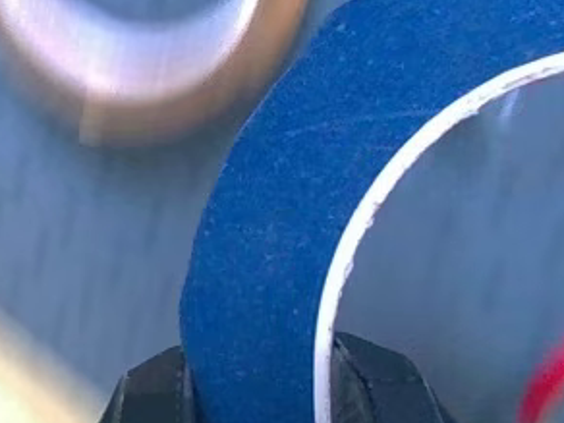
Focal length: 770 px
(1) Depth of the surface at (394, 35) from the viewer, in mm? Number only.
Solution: 100
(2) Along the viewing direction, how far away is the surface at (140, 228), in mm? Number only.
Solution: 271
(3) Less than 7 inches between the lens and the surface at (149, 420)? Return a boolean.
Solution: True
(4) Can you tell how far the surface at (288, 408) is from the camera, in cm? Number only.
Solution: 8.9
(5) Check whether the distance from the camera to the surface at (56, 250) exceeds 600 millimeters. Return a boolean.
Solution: False
